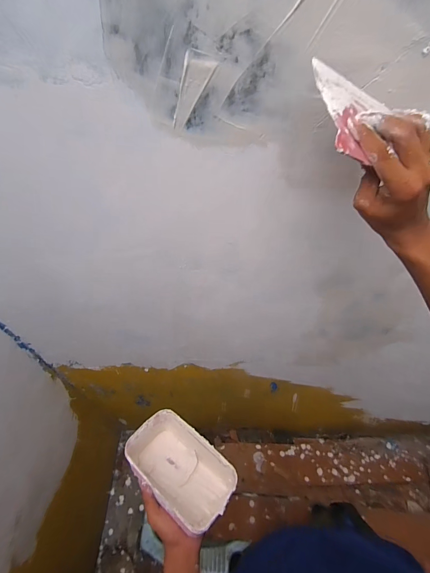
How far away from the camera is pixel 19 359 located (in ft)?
2.721

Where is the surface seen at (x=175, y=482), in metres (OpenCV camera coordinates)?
(-0.071, 0.356, 0.537)

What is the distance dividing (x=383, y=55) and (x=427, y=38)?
42 millimetres

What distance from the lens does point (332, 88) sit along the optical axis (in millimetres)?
290

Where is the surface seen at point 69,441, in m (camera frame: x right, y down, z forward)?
(-0.515, 0.549, 1.046)

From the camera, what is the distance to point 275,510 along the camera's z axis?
4.137 feet

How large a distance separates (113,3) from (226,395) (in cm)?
122.6

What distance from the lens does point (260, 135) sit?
39.3 cm

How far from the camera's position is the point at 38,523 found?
34.51 inches

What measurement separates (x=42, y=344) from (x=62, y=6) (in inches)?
31.76

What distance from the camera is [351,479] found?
1382mm

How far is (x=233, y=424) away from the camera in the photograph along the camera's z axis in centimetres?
143.8

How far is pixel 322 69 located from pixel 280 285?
42.1 centimetres

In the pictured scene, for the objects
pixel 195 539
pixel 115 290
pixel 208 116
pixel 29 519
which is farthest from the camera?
pixel 29 519

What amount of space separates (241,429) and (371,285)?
43.45 inches

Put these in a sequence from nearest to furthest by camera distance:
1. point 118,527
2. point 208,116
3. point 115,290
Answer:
point 208,116 → point 115,290 → point 118,527

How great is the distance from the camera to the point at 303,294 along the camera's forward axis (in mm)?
670

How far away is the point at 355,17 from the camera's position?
303 millimetres

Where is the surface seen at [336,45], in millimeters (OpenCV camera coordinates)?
(131, -260, 319)

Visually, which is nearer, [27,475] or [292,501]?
[27,475]

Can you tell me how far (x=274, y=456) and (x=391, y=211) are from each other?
1.390m

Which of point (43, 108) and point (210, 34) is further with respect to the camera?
point (43, 108)

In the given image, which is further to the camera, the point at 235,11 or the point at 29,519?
the point at 29,519
